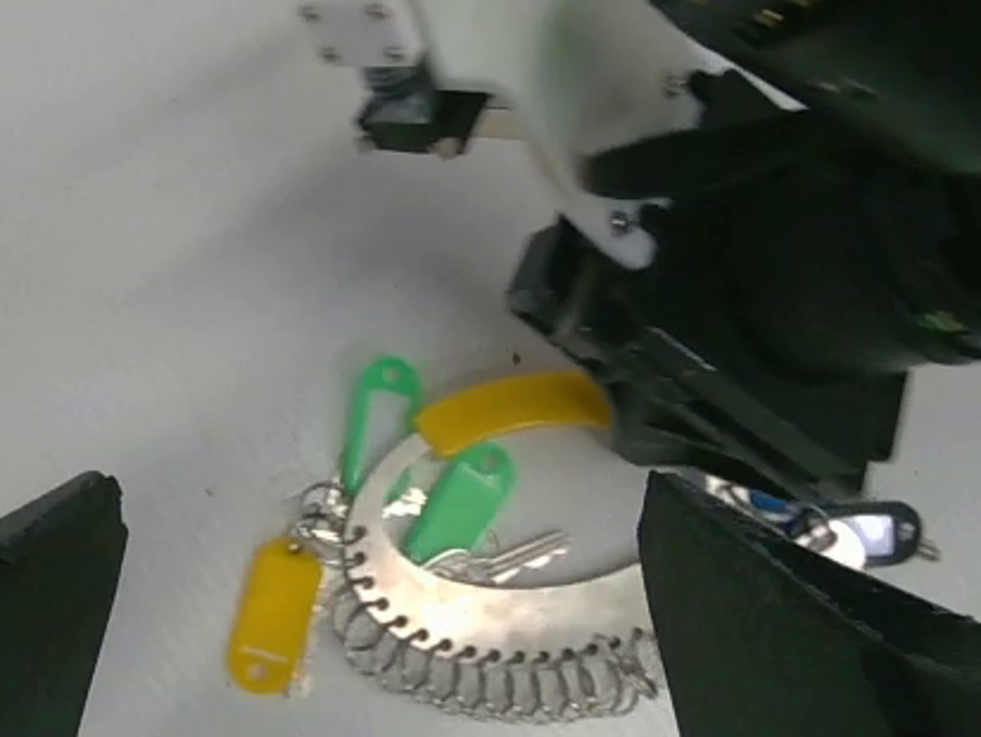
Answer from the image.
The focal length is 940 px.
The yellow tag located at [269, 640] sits fifteen centimetres from the gripper's fingertips.
